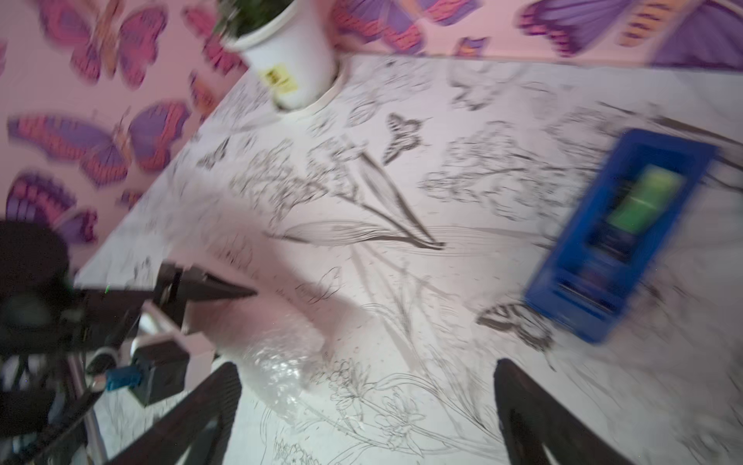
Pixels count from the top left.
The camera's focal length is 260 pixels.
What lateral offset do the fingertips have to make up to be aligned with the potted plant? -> 14.0 cm left
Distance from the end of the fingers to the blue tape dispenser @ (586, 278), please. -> around 19.1 cm
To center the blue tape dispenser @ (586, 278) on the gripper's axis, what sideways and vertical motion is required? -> 16.3 cm right, then 2.9 cm down
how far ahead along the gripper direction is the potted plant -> around 39.3 cm
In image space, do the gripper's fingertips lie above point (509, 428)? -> yes
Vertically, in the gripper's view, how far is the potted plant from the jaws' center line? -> 15.7 cm up
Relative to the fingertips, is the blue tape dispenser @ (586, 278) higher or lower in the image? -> higher
